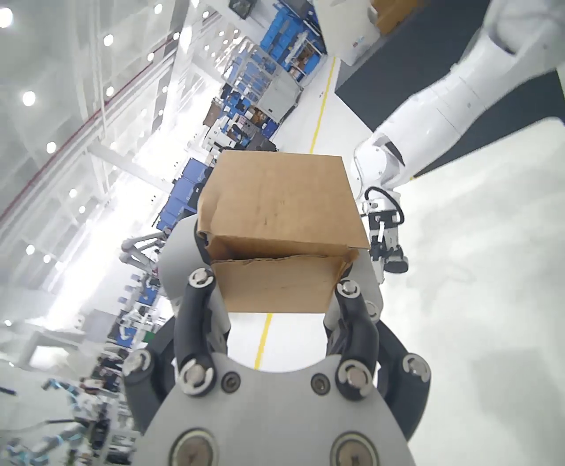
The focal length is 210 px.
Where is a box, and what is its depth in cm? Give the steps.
Location: (279, 220)
Endpoints: (198, 231), (365, 232)
Span in the image = √((365 - 198)² + (232 - 231)²) = 167 px
Real span ≈ 7.9 cm
Distance = focal length · real span / span in the image = 210 · 7.9 / 167 = 9.9 cm
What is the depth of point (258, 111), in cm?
660.7
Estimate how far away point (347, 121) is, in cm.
282.8
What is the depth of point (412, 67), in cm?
84.2
